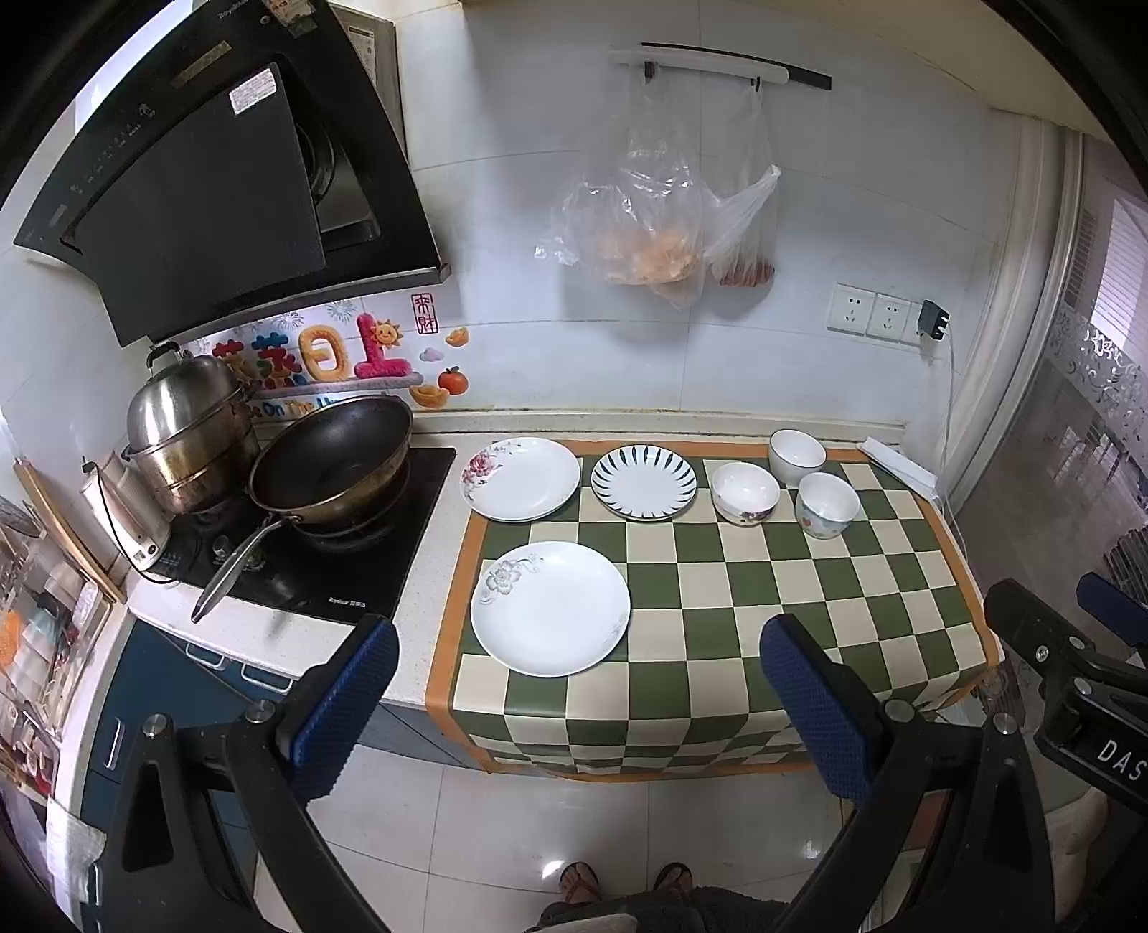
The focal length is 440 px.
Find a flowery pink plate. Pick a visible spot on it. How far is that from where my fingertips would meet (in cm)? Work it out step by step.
Where the fingertips would meet: at (576, 600), depth ≈ 13.1 cm
Flowery pink plate: at (520, 477), depth ≈ 77.4 cm
Forward = object depth - fingertip depth = 77.4 - 13.1 = 64.3 cm
Right of the fingertips ≈ -10.0 cm
Down from the fingertips ≈ -4.9 cm
Distance = √(forward² + right² + down²) = √(64.3² + (-10.0)² + (-4.9)²) = 65.3 cm
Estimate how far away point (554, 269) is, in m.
0.65
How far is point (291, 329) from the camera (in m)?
0.72
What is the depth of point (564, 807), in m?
0.94
